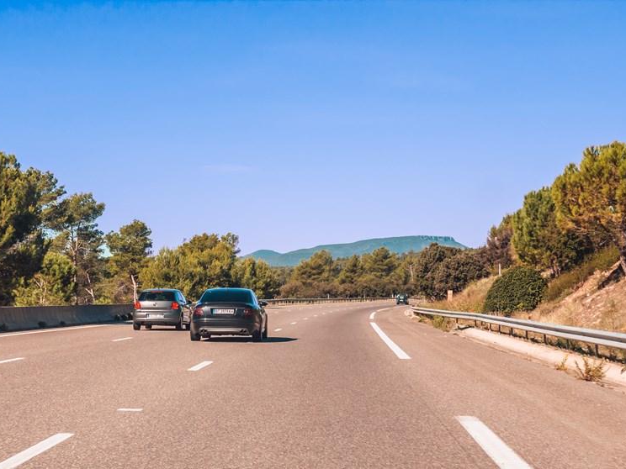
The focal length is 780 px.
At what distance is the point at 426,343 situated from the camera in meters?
21.0

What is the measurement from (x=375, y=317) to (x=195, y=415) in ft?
131

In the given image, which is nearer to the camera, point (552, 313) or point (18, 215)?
point (552, 313)

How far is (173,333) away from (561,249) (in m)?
30.0

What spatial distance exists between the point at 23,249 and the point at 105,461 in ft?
151

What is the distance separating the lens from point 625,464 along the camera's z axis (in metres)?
6.08

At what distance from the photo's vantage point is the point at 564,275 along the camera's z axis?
45.7 m

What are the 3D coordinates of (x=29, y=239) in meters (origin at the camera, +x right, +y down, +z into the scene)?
(-18.58, 0.30, 50.88)

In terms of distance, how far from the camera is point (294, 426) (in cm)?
764

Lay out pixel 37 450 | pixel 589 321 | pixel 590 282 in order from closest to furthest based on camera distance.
1. pixel 37 450
2. pixel 589 321
3. pixel 590 282

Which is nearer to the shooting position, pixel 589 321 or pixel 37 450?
pixel 37 450

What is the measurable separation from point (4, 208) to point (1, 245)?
272cm

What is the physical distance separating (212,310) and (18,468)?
1430 cm

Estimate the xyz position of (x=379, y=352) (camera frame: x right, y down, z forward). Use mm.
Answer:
(1534, 2712, 17846)

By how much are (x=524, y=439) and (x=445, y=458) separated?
4.08 feet

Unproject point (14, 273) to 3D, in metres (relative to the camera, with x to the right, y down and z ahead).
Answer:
(-19.01, 2.49, 49.53)

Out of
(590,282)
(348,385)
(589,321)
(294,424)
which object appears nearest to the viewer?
(294,424)

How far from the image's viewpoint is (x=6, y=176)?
52.2m

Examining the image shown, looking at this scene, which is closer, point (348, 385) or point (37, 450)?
point (37, 450)

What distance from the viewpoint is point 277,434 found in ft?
23.7

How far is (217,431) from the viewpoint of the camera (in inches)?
288

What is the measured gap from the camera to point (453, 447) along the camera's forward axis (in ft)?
21.8

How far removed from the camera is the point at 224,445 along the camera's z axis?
6.67 meters
